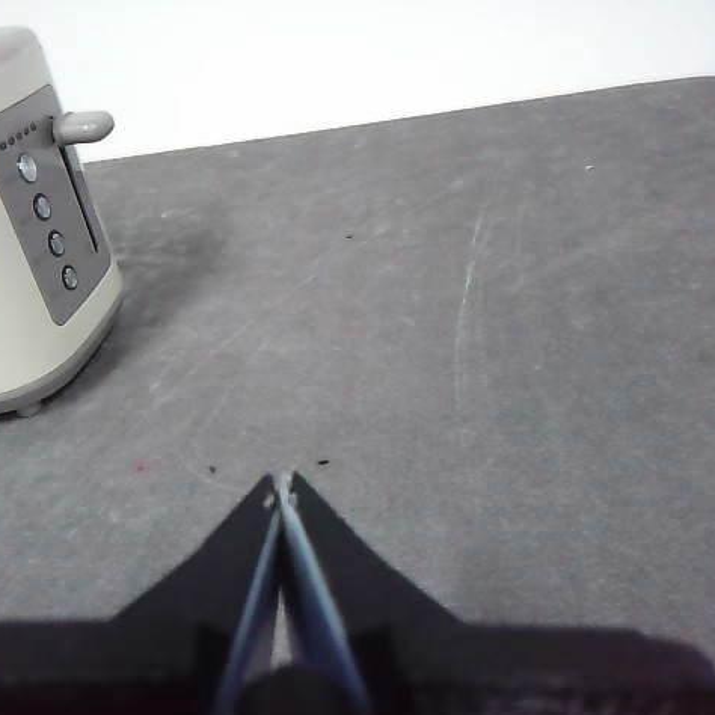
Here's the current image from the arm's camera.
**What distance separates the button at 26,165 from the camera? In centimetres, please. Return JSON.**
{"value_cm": 34.5}

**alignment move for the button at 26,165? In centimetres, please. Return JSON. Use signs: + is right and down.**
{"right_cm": -13.0, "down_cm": -3.9}

